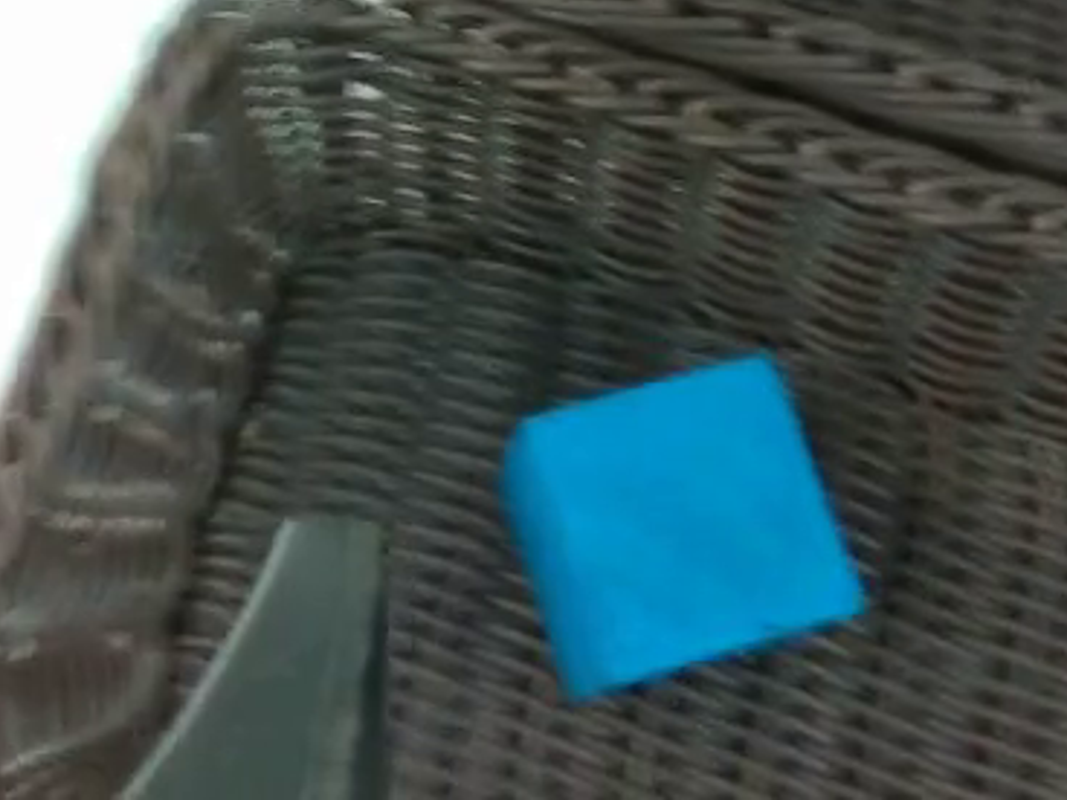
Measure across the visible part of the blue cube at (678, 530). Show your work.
Real size ≈ 5.0 cm
Edge pixels: (635, 388), (717, 657)
Apparent size = √((717 − 635)² + (657 − 388)²) = 281 px
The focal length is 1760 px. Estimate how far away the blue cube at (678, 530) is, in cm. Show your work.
Depth = focal length × real size / apparent size = 1760 × 5.0 / 281 = 31.3 cm
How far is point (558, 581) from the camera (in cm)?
33.7
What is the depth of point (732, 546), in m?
0.325
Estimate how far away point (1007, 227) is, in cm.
35.0
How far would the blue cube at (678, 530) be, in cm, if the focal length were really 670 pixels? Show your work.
Depth = focal length × real size / apparent size = 670 × 5.0 / 281 = 11.9 cm
